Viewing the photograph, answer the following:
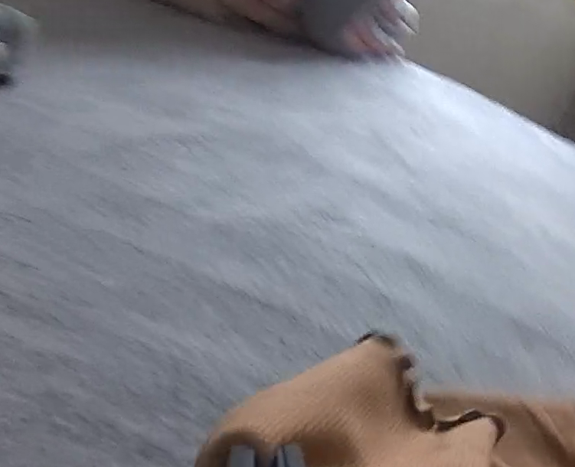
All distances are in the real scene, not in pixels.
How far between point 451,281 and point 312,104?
363 mm

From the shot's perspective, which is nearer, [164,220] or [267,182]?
[164,220]

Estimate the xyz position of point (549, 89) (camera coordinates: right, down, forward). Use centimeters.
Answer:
(107.8, -62.9, 215.8)

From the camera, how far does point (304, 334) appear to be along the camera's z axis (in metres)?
0.290

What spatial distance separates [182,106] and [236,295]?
0.290 metres

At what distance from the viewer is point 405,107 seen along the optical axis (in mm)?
896

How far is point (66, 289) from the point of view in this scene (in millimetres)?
259

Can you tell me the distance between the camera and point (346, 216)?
0.433 metres

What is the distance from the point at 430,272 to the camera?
0.403m

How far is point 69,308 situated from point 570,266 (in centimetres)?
49.7

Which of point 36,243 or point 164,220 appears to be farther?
point 164,220

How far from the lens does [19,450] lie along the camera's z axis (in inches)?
6.93

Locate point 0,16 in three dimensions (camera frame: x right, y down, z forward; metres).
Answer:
(-0.261, -0.212, 0.461)

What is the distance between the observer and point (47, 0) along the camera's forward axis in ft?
2.689

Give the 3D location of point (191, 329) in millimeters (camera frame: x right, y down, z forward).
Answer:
(-45, 45, 265)

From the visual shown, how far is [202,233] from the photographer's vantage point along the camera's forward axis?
1.129ft

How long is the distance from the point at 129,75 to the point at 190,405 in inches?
17.43

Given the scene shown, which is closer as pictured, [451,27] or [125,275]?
[125,275]

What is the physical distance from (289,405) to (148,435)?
6.6cm

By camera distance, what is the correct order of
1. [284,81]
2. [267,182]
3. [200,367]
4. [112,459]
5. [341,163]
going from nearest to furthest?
[112,459] → [200,367] → [267,182] → [341,163] → [284,81]

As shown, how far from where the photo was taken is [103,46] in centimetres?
65.4

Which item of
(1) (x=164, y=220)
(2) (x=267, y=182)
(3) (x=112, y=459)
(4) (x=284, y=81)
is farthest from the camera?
(4) (x=284, y=81)

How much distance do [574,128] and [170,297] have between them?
2224mm
